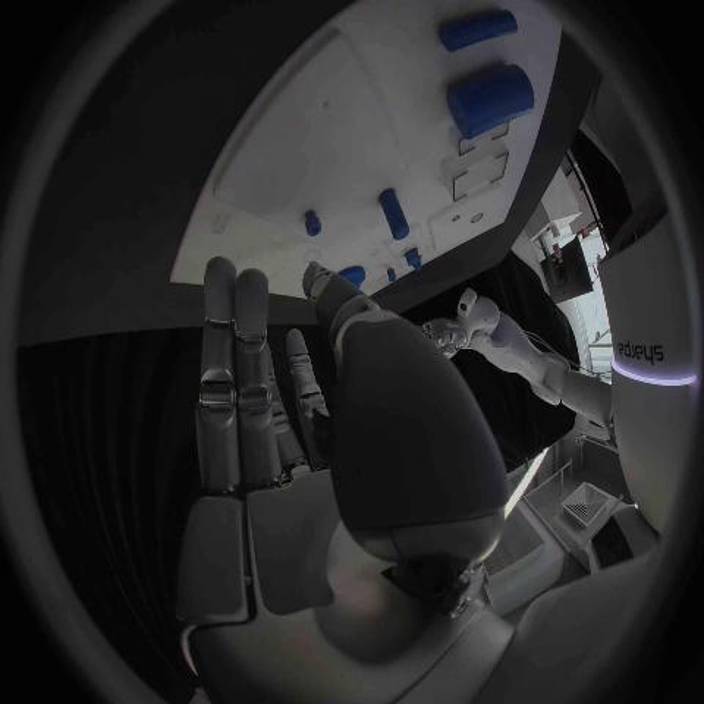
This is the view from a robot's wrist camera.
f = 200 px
nearer the camera, the spot at 417,273 or the board at pixel 338,163:
The board at pixel 338,163
the spot at 376,214 camera depth:
0.180m
foreground pick, the spot at 343,197 vs the spot at 357,144:
The spot at 357,144
sensor-to-spot at 512,415 distance:
1.077m
the spot at 182,269 z distance from camera:
0.144m
the spot at 499,275 distance to camera:
1.098m
